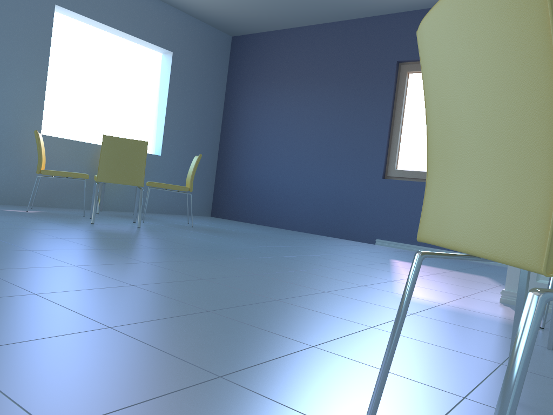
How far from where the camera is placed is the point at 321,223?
18.3 ft

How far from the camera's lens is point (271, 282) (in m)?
2.12

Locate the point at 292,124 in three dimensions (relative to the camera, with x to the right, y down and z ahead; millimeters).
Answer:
(196, -1027, 5896)

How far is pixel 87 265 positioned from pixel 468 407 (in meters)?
1.58

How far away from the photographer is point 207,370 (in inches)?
39.6

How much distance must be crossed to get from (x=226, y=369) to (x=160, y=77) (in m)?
5.46

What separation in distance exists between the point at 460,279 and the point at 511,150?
107 inches

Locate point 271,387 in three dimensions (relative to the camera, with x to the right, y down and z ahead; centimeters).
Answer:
(-1, 36, 96)

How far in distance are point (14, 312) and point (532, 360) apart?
56.5 inches

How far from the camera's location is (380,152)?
517 cm

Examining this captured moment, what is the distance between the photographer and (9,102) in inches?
174

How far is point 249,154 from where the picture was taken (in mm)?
6284

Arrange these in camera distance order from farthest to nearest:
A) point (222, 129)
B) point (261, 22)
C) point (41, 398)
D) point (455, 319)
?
point (222, 129) → point (261, 22) → point (455, 319) → point (41, 398)

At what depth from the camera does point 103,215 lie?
461 centimetres

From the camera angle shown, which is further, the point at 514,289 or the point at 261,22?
the point at 261,22

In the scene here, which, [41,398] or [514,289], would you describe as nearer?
[41,398]

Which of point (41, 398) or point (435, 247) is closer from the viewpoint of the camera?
point (41, 398)

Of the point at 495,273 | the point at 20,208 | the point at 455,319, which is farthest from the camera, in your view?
the point at 20,208

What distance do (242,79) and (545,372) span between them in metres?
5.71

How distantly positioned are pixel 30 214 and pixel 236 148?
9.99 feet

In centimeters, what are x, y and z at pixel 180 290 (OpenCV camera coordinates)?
(-35, 30, 174)

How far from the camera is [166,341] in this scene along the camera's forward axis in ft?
3.81

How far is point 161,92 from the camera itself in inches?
233
